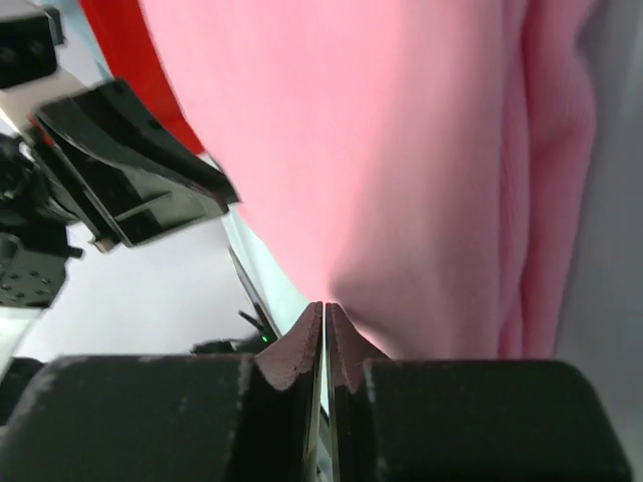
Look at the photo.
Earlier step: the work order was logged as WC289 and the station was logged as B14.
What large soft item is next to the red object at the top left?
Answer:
A pink cloth is next to the red object.
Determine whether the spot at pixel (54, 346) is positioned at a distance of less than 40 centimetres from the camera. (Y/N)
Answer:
N
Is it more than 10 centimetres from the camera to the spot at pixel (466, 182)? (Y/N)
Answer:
N
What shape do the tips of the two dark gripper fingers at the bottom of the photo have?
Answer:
They narrow to a point where they meet.
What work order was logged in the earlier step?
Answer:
Work order WC289
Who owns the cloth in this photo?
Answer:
I can't tell from the photo who owns the cloth.
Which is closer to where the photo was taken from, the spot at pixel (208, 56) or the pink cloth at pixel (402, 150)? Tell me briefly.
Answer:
Pretty sure it's the pink cloth at pixel (402, 150).
